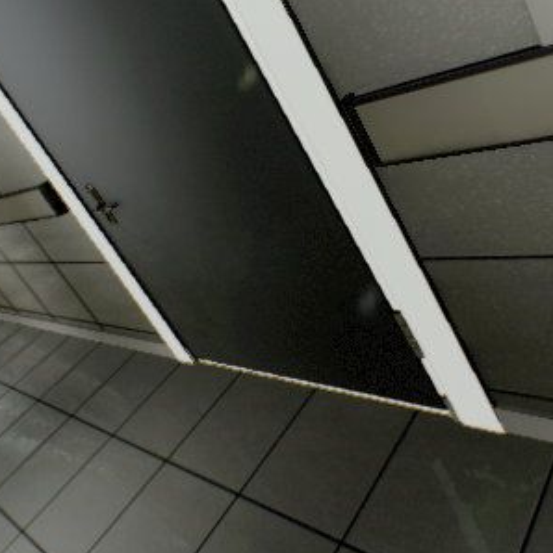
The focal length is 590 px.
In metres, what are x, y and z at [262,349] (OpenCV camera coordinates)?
(-0.05, 0.28, 2.59)

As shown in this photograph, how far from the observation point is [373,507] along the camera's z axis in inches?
75.8

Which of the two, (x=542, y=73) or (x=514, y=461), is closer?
(x=542, y=73)

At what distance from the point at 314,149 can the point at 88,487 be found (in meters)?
1.98

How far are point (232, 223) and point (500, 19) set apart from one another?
1221 mm

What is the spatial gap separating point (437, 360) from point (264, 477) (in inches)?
32.1

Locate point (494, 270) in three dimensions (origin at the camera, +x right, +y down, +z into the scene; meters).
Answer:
(0.54, -0.03, 1.47)

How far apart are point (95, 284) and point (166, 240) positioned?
1.14 m

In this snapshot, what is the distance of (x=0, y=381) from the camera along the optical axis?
439 cm

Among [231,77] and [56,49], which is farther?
[56,49]

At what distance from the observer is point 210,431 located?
8.72 ft

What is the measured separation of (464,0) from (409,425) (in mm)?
1462

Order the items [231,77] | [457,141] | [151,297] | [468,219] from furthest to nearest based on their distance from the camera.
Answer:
[151,297] → [231,77] → [468,219] → [457,141]

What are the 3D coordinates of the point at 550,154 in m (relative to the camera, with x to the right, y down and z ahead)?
(0.56, -0.25, 1.16)

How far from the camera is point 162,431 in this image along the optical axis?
2.85 m

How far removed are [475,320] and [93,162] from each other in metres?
1.62

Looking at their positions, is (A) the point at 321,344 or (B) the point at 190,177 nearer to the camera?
(B) the point at 190,177

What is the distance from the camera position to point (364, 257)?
1755 millimetres

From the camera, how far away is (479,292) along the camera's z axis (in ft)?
5.12

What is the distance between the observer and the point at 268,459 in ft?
7.67

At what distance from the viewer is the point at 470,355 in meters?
1.76

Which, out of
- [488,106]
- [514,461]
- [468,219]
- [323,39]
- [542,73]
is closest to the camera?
[542,73]

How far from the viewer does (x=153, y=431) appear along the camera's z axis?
114 inches
